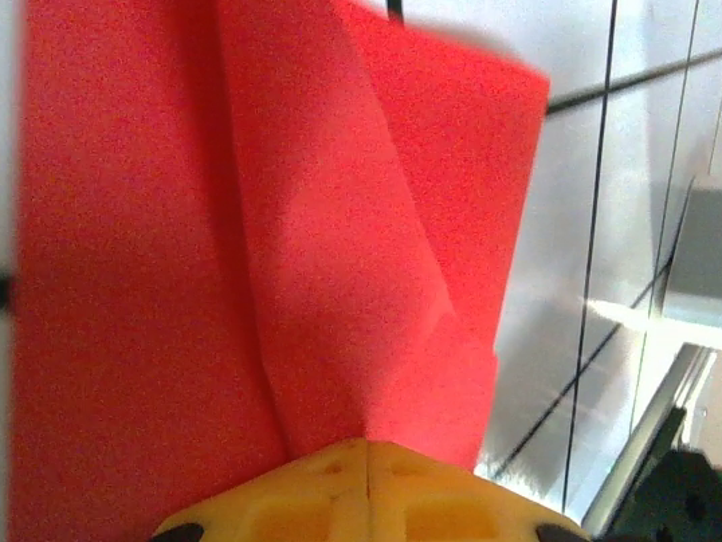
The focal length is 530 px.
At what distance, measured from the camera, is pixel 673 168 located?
0.806 feet

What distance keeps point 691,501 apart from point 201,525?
13.0 centimetres

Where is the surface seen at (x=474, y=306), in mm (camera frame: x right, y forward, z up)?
(25, 115, -8)

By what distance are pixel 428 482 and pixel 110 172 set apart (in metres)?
0.057

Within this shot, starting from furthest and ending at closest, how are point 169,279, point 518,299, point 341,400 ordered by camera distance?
point 518,299, point 341,400, point 169,279

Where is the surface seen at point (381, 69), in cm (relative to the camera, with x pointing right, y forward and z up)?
(0.3, 7.9, 3.0)

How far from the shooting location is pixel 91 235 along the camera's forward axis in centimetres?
5.3

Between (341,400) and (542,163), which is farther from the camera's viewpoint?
(542,163)

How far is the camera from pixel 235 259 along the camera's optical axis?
0.067 meters

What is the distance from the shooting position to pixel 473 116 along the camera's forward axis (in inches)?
3.91

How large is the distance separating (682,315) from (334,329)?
10.30 inches

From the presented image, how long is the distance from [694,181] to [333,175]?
28.2 cm

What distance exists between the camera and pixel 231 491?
0.072m

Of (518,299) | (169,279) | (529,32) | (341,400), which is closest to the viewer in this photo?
(169,279)

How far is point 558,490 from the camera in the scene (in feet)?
0.695

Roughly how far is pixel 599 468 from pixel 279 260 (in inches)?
9.88

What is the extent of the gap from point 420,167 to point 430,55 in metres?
0.018

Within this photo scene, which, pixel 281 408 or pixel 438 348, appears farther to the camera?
pixel 438 348

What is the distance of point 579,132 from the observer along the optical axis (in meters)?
0.147

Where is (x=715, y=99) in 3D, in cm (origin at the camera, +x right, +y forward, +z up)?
(19.3, 28.9, 9.3)

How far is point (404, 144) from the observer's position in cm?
8.7

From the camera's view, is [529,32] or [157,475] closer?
[157,475]

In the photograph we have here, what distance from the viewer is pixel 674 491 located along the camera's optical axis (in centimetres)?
14.1
